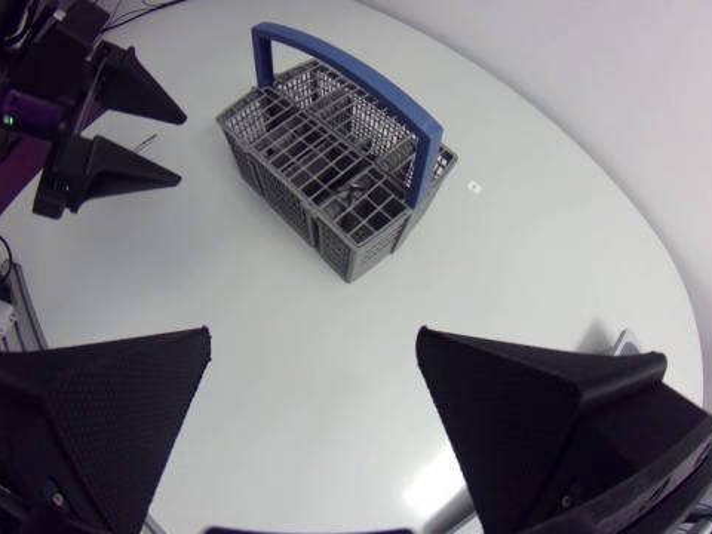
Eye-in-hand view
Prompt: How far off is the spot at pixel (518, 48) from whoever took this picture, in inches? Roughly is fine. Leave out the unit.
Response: 18

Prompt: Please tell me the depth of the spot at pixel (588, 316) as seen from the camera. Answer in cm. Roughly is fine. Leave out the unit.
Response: 40

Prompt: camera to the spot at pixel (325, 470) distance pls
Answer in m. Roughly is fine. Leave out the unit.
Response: 0.32

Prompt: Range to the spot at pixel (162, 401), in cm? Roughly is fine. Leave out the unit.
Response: 7

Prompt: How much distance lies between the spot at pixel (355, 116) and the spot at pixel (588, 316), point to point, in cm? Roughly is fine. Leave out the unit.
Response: 41

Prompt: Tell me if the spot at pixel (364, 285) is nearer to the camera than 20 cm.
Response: no

